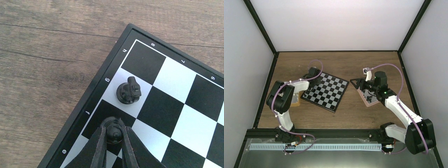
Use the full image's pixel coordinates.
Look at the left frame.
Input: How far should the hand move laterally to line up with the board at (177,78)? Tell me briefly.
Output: Something like 6 cm right.
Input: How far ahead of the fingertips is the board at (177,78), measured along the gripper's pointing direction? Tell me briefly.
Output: Roughly 4 cm ahead of the tips.
